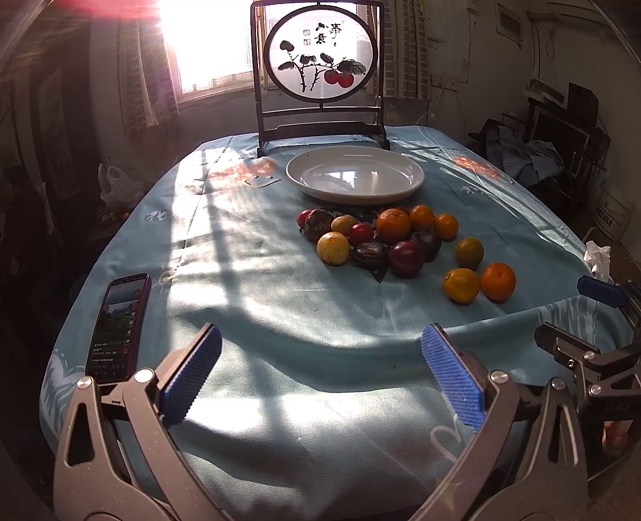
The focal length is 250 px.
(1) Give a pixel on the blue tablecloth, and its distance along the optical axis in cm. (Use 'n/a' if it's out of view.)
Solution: [248, 289], 26 cm
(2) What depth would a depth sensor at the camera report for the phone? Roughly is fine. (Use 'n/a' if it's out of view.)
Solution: 20 cm.
